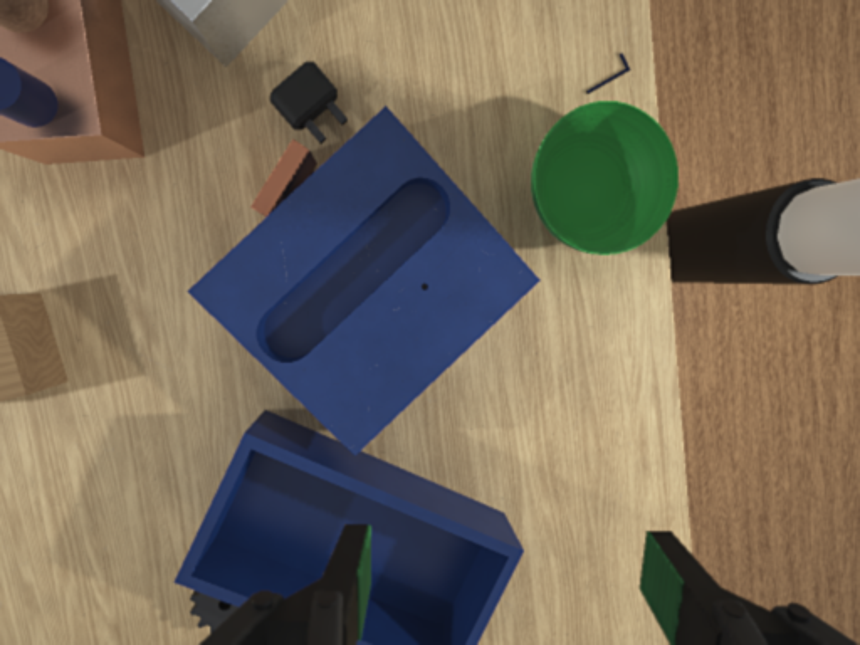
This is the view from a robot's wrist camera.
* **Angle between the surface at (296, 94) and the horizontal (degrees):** 0°
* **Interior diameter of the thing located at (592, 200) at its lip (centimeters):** 11 cm
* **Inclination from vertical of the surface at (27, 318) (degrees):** 0°
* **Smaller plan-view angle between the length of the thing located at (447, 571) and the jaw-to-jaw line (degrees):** 25°
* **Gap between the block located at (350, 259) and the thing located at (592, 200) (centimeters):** 4 cm
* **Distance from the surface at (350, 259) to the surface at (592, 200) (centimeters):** 21 cm
